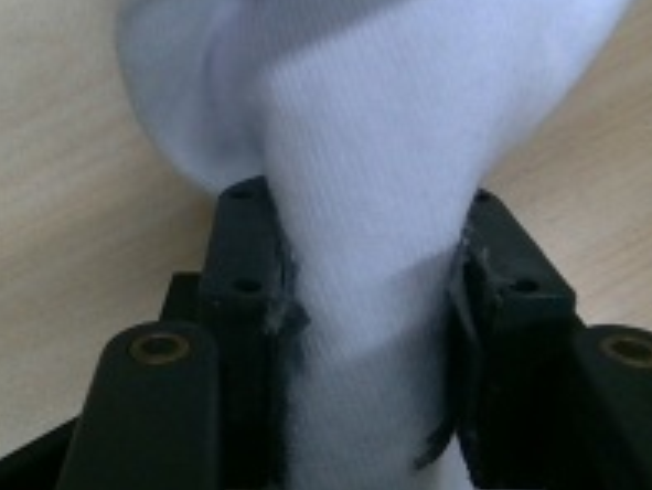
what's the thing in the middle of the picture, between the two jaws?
a white sock

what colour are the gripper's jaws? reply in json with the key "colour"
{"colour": "black"}

Depth of point [398, 468] from the viewer? Use a full sentence.
The estimated depth of point [398, 468] from the camera is 8.8 centimetres.

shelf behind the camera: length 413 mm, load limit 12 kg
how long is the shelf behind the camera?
413 mm

which of point [81, 210] and the white sock near [385, 120] does the camera see from farther away
Use a full sentence.
For point [81, 210] versus the white sock near [385, 120], the deeper object is point [81, 210].

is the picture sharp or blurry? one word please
blurry

Tell me the distance from the viewpoint to point [494, 34]. Use a full sentence.
From the lens, point [494, 34] is about 8.9 centimetres away.

